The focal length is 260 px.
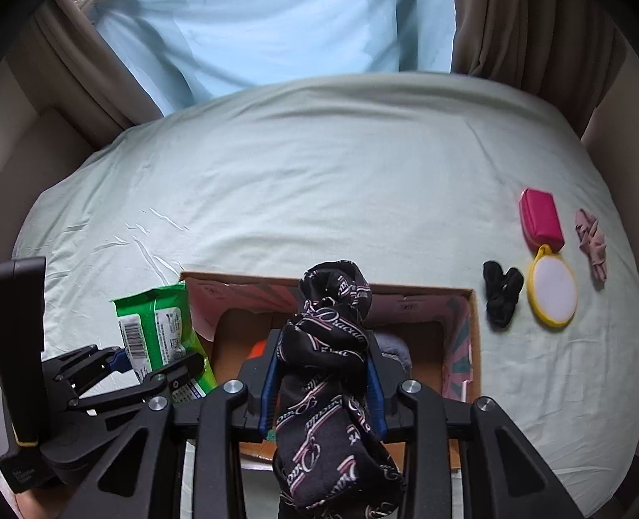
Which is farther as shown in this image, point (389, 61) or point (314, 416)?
point (389, 61)

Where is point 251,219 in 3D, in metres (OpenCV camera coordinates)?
(-0.106, -0.063, 0.388)

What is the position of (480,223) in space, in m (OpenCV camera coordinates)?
(0.230, -0.054, 0.311)

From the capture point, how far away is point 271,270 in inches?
13.54

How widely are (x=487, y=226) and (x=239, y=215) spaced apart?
0.38 metres

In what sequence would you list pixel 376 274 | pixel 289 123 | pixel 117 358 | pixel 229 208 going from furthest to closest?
pixel 289 123 > pixel 229 208 > pixel 376 274 > pixel 117 358

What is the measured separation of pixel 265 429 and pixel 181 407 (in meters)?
0.03

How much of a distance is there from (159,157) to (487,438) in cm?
77.6

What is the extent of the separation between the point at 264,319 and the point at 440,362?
0.22 metres

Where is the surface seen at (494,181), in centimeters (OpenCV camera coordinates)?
(28.4, -13.1, 33.2)

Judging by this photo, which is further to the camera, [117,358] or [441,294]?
[441,294]

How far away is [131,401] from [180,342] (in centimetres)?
6.9

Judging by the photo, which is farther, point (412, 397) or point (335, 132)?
point (335, 132)

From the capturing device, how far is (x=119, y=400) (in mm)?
95

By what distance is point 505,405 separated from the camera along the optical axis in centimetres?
20.5

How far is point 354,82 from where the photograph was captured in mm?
459

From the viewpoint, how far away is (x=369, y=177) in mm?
378

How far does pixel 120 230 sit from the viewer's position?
46.9 cm

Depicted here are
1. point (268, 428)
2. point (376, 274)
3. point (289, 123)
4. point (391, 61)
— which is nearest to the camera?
point (268, 428)

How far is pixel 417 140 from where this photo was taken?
39.4 centimetres

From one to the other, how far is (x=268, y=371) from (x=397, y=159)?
1.280ft

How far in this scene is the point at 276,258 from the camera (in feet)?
1.15

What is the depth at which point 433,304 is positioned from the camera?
0.22m
